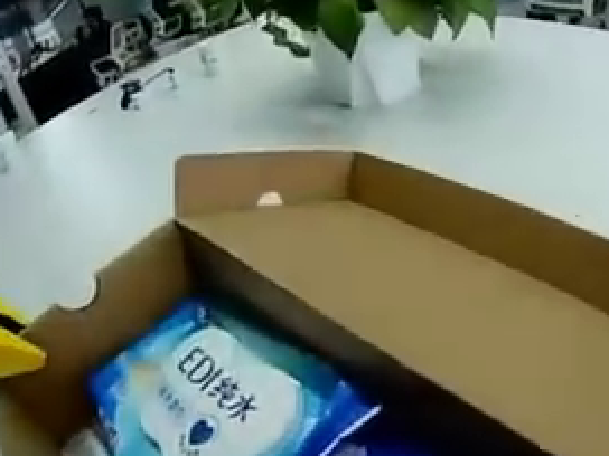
the blue wipes pack marked EDI at x=209, y=407 depth estimate	22 cm.
farther-by the spot at x=12, y=7 vs the spot at x=462, y=376	489 cm.
more remote of the spot at x=518, y=193 and the spot at x=305, y=423	The spot at x=518, y=193.
more distant: the spot at x=292, y=320 or the spot at x=287, y=450	The spot at x=292, y=320.
